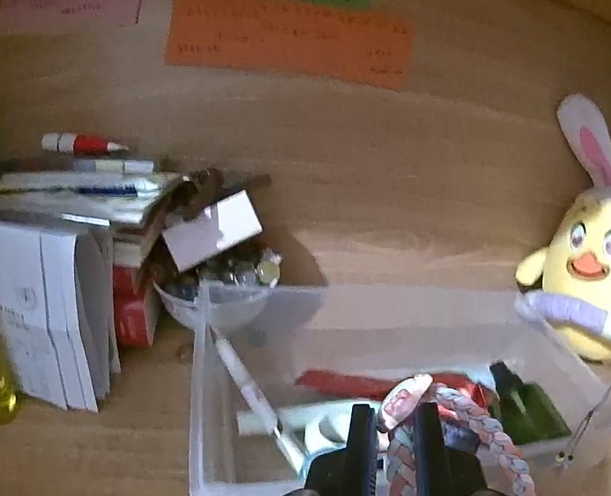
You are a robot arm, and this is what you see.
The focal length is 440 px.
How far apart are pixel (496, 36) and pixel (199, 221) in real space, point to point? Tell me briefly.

The Euclidean distance from pixel (496, 36) to pixel (199, 221) measures 31 centimetres.

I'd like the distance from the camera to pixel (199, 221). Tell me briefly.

The z-distance from the camera to pixel (199, 221) is 32 centimetres.

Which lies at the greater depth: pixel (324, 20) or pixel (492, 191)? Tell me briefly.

For pixel (324, 20) versus pixel (492, 191), the deeper object is pixel (492, 191).

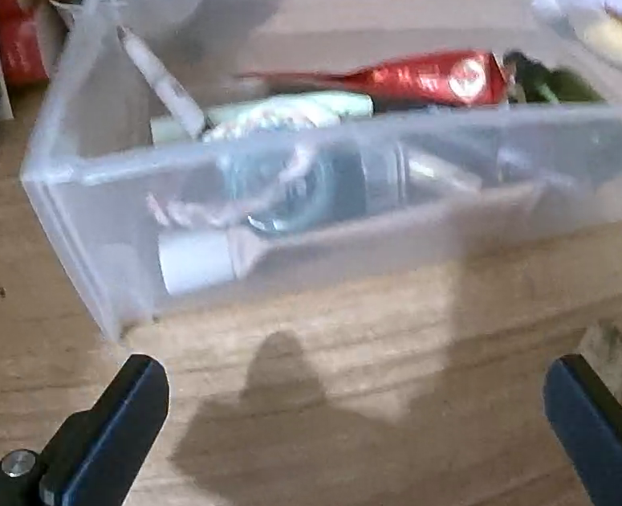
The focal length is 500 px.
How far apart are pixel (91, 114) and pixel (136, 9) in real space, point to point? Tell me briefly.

The Euclidean distance from pixel (91, 114) to pixel (136, 9) measures 11 centimetres.

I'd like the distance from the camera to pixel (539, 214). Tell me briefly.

The z-distance from the camera to pixel (539, 214) is 18 centimetres.

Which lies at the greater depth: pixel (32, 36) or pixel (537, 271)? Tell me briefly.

For pixel (32, 36) versus pixel (537, 271), the deeper object is pixel (32, 36).

